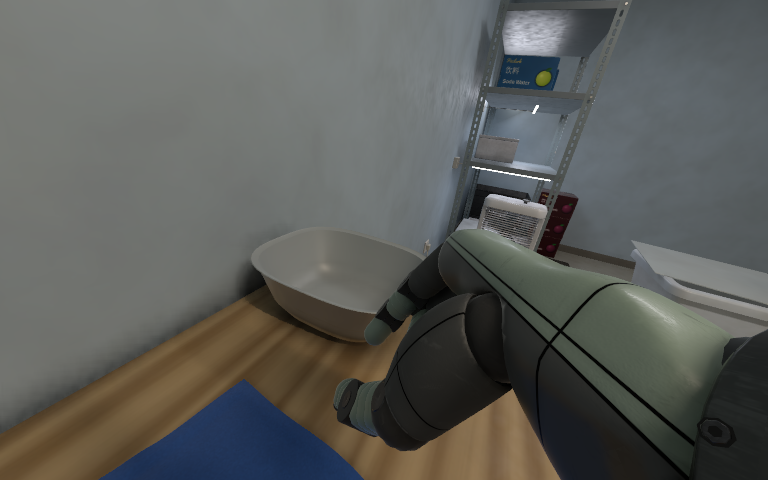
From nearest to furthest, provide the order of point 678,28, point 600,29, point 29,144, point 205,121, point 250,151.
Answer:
point 29,144 → point 205,121 → point 250,151 → point 600,29 → point 678,28

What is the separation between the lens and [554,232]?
2.811 metres

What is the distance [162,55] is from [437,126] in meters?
1.262

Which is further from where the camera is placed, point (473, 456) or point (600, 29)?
point (600, 29)

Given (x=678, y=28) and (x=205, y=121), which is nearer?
(x=205, y=121)

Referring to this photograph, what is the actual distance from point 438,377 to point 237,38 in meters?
0.492

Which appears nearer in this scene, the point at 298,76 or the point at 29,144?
the point at 29,144

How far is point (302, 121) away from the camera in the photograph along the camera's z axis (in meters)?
0.535

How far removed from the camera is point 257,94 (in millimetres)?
431

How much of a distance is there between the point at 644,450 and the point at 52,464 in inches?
17.13

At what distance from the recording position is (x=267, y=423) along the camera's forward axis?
299 millimetres

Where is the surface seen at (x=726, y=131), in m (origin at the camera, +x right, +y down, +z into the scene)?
(2.938, -0.931, 2.328)

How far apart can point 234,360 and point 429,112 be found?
119.6 centimetres

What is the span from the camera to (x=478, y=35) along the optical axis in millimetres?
1663

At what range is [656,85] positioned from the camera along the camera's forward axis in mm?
2419

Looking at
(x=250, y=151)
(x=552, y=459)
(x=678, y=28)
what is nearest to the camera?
(x=552, y=459)

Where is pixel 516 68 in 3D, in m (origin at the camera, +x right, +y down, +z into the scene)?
(0.879, -1.137, 1.799)

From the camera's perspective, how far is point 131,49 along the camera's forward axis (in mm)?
286

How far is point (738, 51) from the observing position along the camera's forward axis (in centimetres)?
217.2

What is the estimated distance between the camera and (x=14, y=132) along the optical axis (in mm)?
234

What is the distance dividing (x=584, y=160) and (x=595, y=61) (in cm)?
89.3

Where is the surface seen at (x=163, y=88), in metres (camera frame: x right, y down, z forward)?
(-0.260, -0.178, 0.320)

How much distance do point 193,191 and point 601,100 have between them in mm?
3476
